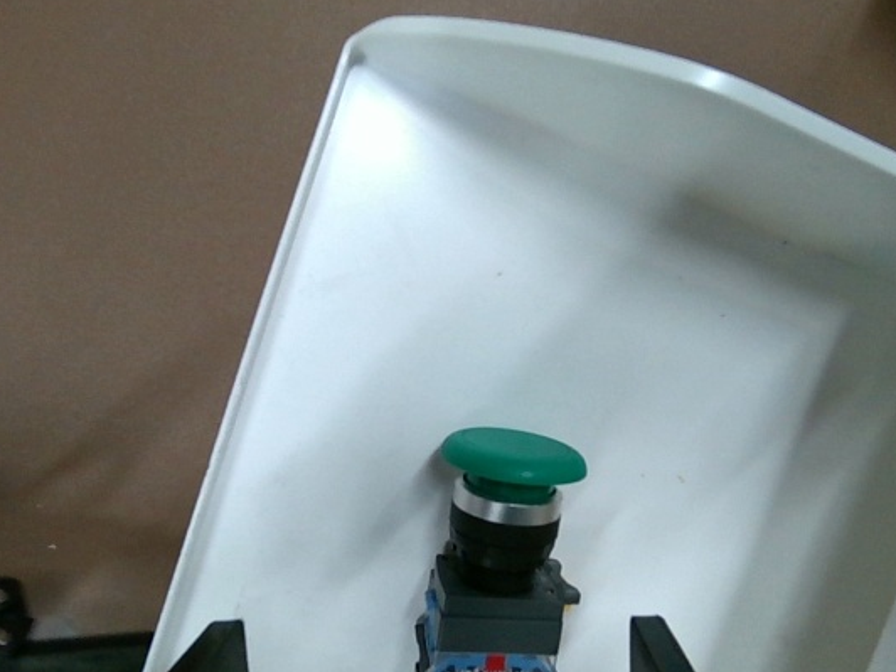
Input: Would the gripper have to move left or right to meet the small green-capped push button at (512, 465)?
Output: From what I can see, right.
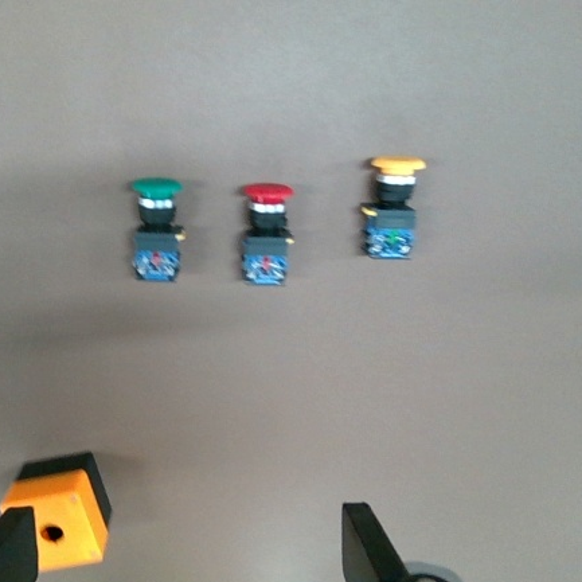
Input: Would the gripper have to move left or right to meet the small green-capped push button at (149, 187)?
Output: From what I can see, left.
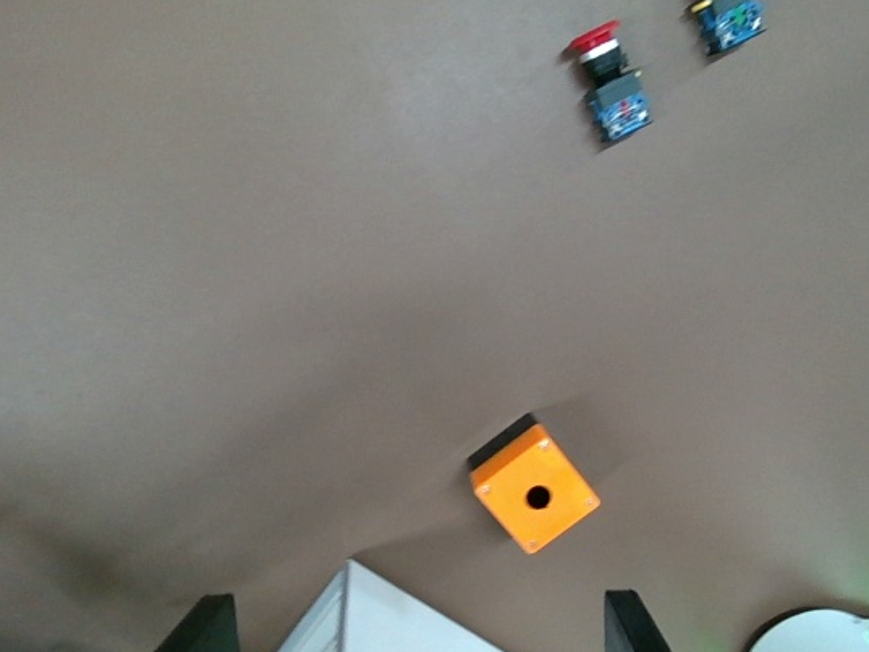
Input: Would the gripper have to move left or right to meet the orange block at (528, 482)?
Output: From what I can see, right.
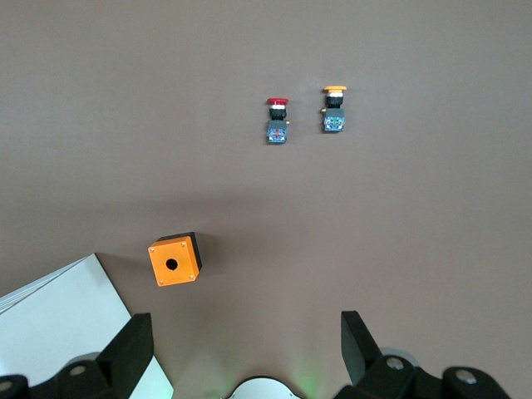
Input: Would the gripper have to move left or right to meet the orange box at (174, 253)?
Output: From what I can see, left.
